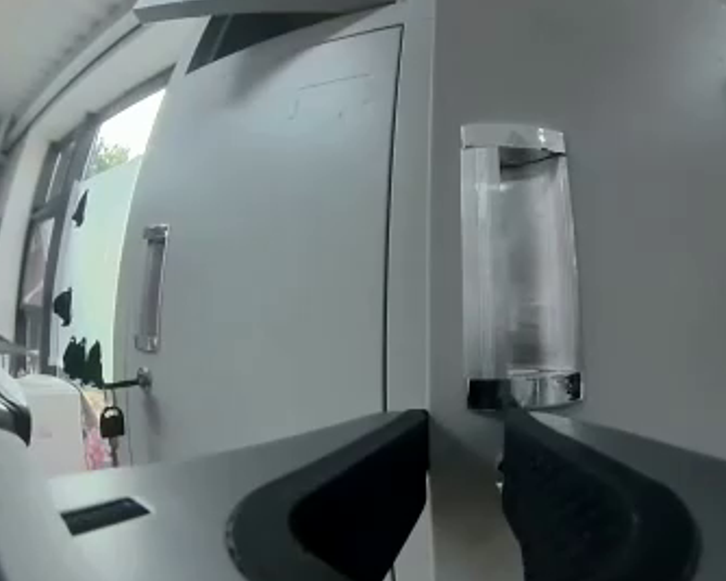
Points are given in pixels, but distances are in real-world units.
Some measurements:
For the log: distance between the point at [318, 35] and the point at [198, 53]?
Answer:
The distance is about 17.9 centimeters.
Depth to the point at [207, 349], please.
Answer:
24.6 centimeters from the camera.
Judge whether the point at [198, 53] lies more than 48 centimeters away from the camera. (yes/no)
Answer:
No.
is the point at [201, 225] closer than 10 centimeters to the camera
(yes/no)
Answer:
No.
Which one is deeper in the image, the point at [268, 186] or the point at [214, 133]?
Answer:
It's the point at [214, 133].
How far is the point at [318, 35] from me, looking through this camera?
Answer:
I'd estimate 24.2 centimeters.
